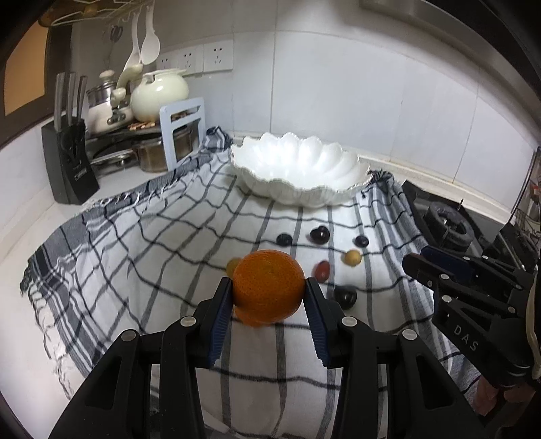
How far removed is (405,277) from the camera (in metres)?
0.226

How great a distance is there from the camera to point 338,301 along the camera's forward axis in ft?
0.683

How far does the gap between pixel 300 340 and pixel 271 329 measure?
32mm

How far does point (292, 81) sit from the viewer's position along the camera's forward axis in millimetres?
420

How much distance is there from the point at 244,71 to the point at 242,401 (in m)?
0.630

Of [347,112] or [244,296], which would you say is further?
[347,112]

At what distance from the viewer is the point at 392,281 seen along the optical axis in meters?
0.240

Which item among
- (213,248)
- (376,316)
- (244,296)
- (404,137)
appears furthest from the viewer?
(404,137)

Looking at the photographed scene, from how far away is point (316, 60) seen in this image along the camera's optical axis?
0.369 m

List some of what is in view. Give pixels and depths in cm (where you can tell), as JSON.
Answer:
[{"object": "checked cloth", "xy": [142, 270], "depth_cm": 23.9}, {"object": "counter", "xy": [30, 216]}]

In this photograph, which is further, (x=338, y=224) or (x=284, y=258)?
(x=338, y=224)

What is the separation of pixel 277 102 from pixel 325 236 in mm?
386

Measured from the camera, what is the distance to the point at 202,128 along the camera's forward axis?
50.7cm

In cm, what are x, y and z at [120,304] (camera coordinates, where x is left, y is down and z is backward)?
(18.1, 9.2, -19.5)

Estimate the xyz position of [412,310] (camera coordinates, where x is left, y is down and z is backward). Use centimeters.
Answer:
(-17.4, 9.8, -19.2)

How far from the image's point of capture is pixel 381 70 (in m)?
0.338

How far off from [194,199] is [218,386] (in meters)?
0.314

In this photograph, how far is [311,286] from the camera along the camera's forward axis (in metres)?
0.103
